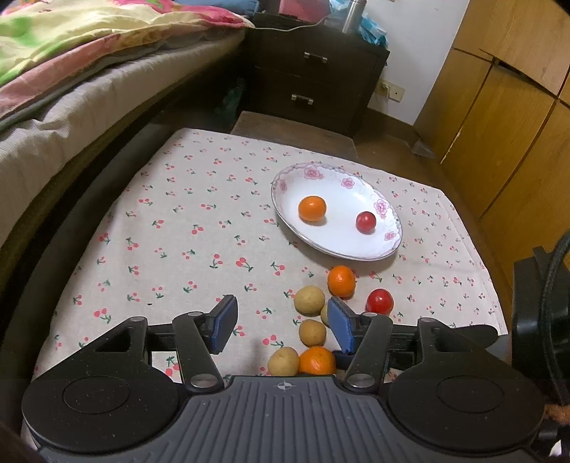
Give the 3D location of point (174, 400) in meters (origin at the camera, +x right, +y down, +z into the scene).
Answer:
(-0.026, 0.038, 0.051)

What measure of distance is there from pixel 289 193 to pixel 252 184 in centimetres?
5.9

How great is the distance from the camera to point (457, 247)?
407 millimetres

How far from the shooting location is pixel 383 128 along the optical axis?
4.666ft

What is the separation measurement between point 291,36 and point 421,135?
0.922 m

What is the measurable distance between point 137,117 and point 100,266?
23.4 centimetres

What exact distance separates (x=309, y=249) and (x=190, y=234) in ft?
0.459

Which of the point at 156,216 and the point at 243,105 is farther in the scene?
the point at 243,105

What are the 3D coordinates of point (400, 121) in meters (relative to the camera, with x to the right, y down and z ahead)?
(0.696, -0.716, 1.381)

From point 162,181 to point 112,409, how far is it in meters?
0.338

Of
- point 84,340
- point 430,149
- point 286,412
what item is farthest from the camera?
point 430,149

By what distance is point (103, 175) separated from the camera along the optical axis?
0.806 ft

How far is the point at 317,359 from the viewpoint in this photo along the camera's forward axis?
20.6 centimetres

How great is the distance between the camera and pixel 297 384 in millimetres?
60

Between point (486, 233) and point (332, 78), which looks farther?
point (332, 78)

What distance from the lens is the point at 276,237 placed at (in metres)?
0.319

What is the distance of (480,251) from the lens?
0.795m

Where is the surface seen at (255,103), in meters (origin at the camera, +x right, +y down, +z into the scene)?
(-0.123, -0.590, 1.029)

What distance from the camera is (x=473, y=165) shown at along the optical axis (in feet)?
2.870

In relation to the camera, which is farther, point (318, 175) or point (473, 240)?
point (473, 240)

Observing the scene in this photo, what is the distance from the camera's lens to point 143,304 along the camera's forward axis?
0.707ft

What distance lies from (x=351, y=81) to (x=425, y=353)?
1130 mm

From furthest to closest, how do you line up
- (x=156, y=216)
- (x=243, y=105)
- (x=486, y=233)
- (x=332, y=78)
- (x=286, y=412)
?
(x=243, y=105), (x=332, y=78), (x=486, y=233), (x=156, y=216), (x=286, y=412)
